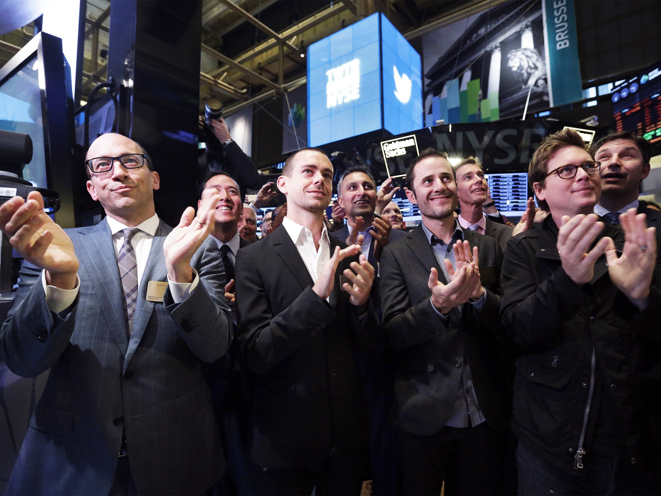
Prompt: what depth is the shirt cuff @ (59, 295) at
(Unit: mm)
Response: Looking through the camera, the shirt cuff @ (59, 295) is about 992mm away.

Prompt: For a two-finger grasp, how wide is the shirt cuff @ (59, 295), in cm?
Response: For the shirt cuff @ (59, 295), the width is 7.3cm.

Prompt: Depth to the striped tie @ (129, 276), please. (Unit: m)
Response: The striped tie @ (129, 276) appears at a camera distance of 1.167m.

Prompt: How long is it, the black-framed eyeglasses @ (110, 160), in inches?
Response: A ruler laid along the black-framed eyeglasses @ (110, 160) would read about 6.6in.

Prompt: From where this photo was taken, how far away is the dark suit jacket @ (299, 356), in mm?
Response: The dark suit jacket @ (299, 356) is at a depth of 1277mm.

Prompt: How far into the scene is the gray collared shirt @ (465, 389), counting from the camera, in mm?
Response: Seen from the camera, the gray collared shirt @ (465, 389) lies at a depth of 1332mm.

